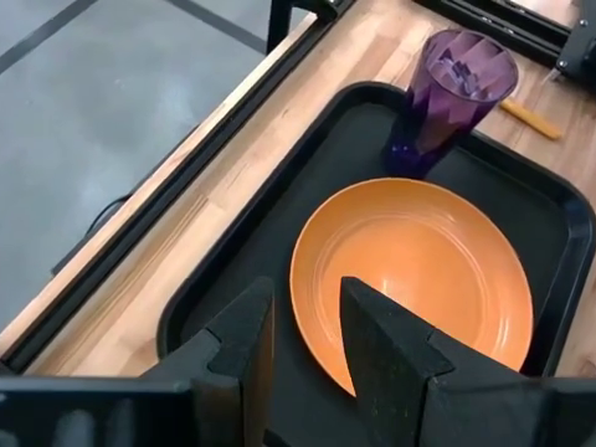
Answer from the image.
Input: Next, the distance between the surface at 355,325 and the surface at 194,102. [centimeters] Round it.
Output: 161 cm
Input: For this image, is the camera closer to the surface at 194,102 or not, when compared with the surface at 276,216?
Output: nope
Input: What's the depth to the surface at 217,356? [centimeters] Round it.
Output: 6 cm
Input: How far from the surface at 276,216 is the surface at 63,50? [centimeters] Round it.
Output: 164 cm
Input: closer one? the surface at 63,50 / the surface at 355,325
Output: the surface at 355,325
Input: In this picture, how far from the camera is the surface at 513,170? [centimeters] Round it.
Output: 53 cm
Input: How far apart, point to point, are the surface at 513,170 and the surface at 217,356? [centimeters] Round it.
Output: 56 cm
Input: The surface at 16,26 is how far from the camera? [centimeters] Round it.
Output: 162 cm
